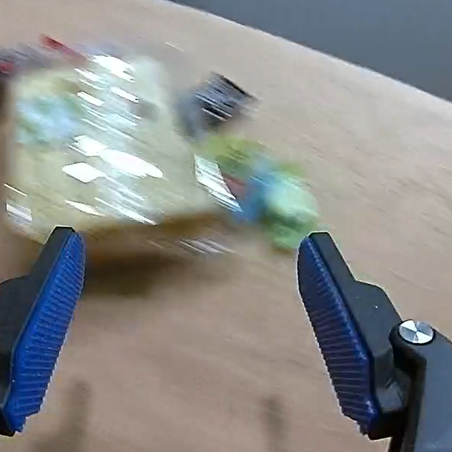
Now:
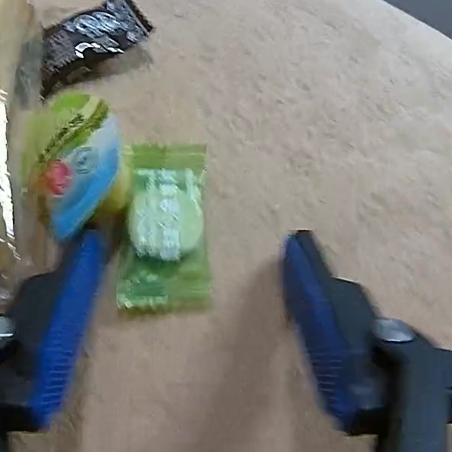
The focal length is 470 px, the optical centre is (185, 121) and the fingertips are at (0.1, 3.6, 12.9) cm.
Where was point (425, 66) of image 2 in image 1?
[415, 111]
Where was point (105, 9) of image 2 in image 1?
[212, 87]
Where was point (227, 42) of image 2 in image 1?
[291, 105]
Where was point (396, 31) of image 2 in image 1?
[388, 89]
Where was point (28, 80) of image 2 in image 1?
[191, 129]
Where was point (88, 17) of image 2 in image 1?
[203, 92]
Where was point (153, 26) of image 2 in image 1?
[256, 99]
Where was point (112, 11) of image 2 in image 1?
[217, 88]
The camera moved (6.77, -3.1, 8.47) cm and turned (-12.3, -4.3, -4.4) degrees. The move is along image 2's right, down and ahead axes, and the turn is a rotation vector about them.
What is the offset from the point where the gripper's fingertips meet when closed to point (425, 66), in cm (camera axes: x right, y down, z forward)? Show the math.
In image 1: (415, 111)
Lens distortion: too large to triangulate
Depth by eye ≈ 16.8 cm
Right of the camera ≈ 9.5 cm
Down from the camera ≈ -2.2 cm
Offset = (right, down, depth) - fingertips = (9.5, -2.2, 16.8) - (0.1, 3.6, 12.9) = (9.4, -5.8, 3.9) cm
Would closing now pinch that exact spot? no
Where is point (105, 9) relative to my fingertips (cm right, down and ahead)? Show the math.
In image 1: (212, 87)
Lens distortion: small
Without the rotation = (212, 87) rotated by (12.3, 4.3, 4.4) degrees = (256, -15)
Disparity in x = 256 - 105 = 151 px
Pixels from centre = 256 - 185 = 71 px
Depth = (focal length * move right - pixels from centre * move ahead) / disparity = (470 * 6.77 - 71 * 8.47) / 151 = (3181.9 - 601.37) / 151 = 2580.53 / 151 = 17.1 cm
Right of the camera ≈ -3.0 cm
Down from the camera ≈ -4.2 cm
Offset = (right, down, depth) - fingertips = (-3.0, -4.2, 17.1) - (0.1, 3.6, 12.9) = (-3.1, -7.8, 4.2) cm
Would closing now pinch that exact spot? no
